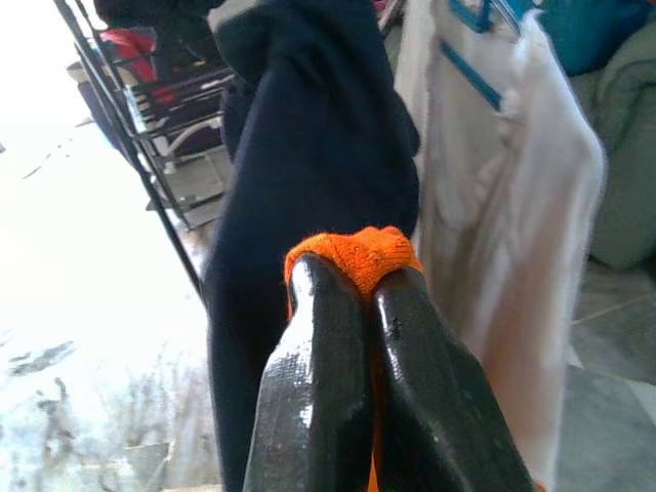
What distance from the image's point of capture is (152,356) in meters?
1.017

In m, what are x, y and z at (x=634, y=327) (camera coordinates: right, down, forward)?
(0.642, 0.172, 0.873)

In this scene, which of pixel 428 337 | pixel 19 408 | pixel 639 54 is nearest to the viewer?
pixel 428 337

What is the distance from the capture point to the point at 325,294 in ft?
0.237

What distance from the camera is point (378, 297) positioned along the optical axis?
0.075m

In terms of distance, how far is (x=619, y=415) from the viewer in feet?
2.539

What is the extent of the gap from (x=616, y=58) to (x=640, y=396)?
639 millimetres

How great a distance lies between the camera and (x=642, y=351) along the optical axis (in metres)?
0.840

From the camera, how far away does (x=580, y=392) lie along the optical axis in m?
0.808

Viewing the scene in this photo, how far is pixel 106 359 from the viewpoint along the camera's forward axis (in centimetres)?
103.2

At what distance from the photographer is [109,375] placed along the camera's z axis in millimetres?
993

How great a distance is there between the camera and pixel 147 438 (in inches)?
33.92

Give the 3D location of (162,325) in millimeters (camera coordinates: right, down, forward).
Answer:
(-441, 209, 1088)

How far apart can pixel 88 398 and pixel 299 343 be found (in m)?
1.102

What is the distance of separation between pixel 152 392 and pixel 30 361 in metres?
0.394

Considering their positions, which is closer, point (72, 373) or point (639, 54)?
point (639, 54)

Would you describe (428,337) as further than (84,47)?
No

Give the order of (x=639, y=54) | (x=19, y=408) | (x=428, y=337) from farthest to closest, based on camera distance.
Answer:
1. (x=19, y=408)
2. (x=639, y=54)
3. (x=428, y=337)

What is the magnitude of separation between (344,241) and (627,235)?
0.997 metres

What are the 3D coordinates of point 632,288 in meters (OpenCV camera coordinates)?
(0.682, 0.096, 0.933)

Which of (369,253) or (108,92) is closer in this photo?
(369,253)

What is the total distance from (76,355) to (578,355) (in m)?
1.184
